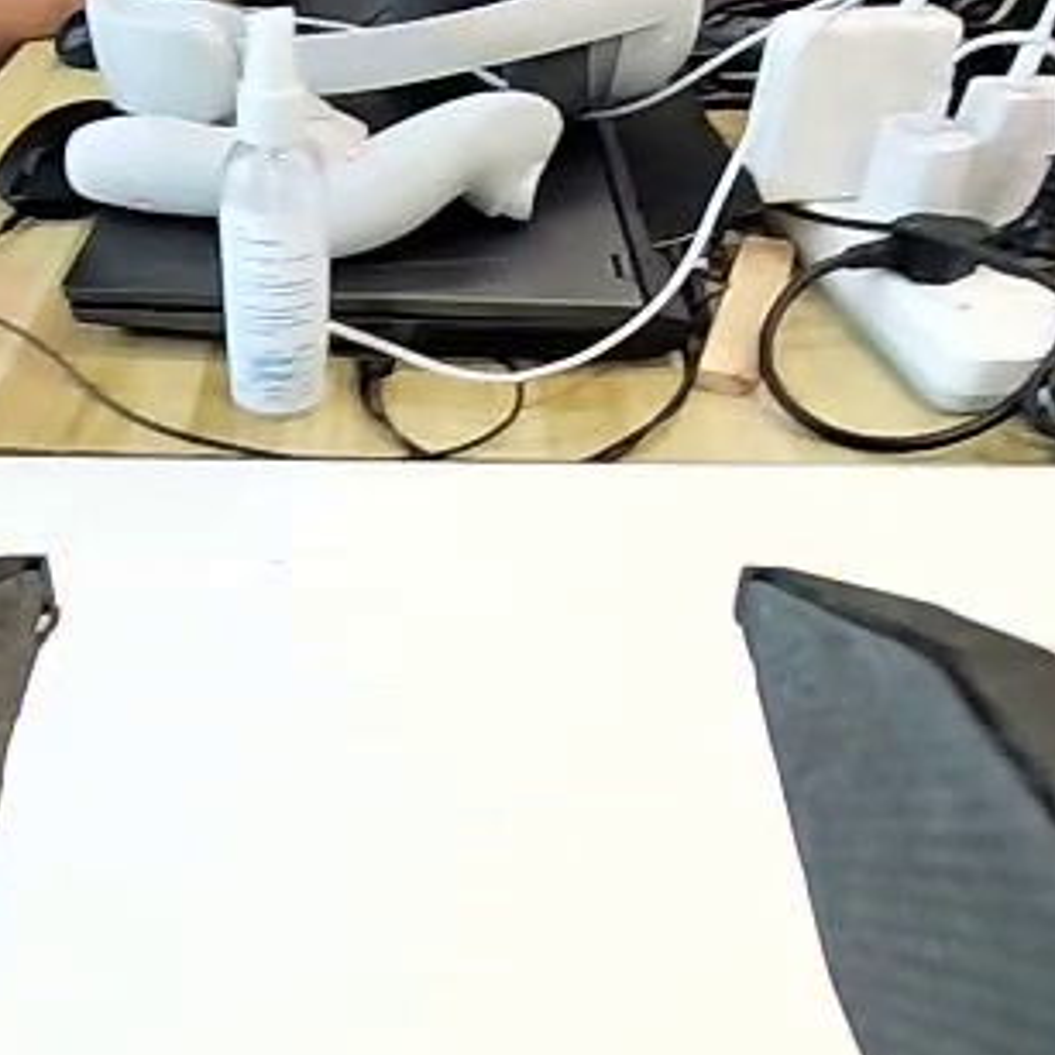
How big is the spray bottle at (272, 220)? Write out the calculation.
Actual span: about 13.6 cm
Opposite edges: (262, 18), (282, 413)
Span in the image = sqrt((282 - 262)^2 + (413 - 18)^2) = 396 px
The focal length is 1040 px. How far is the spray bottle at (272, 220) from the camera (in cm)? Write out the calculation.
Distance from the camera = focal length * actual span / span in the image = 1040 * 13.6 / 396 = 35.7 cm
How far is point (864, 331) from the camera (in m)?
0.453
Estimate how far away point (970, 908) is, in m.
0.063
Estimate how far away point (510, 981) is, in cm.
24.3
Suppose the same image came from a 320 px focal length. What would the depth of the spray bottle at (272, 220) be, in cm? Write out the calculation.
Distance from the camera = focal length * actual span / span in the image = 320 * 13.6 / 396 = 11.0 cm
